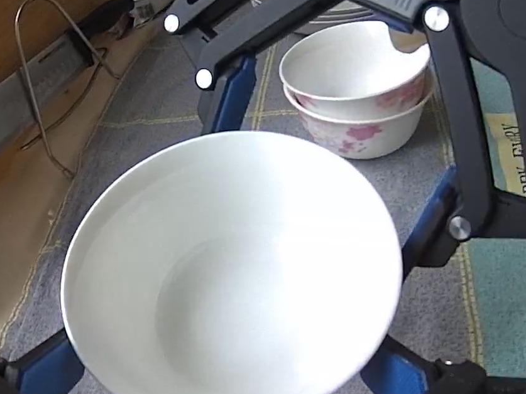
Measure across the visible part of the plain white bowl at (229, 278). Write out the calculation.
Physical size ≈ 10.2 cm
Edge pixels: (70, 339), (392, 222)
Apparent size = √((392 - 70)² + (339 - 222)²) = 343 px
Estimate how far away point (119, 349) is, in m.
0.141
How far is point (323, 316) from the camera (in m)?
0.154
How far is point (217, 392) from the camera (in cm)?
13.8
